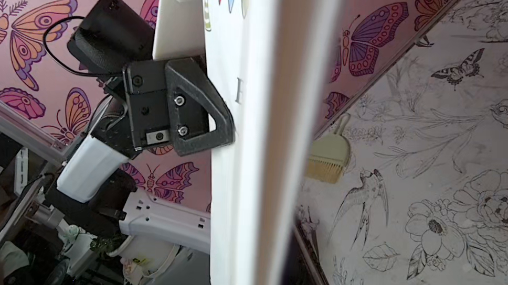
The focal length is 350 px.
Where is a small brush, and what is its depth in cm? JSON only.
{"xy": [329, 154], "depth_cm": 76.4}
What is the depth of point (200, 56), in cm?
26.2
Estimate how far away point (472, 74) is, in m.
0.611
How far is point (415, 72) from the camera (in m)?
0.712
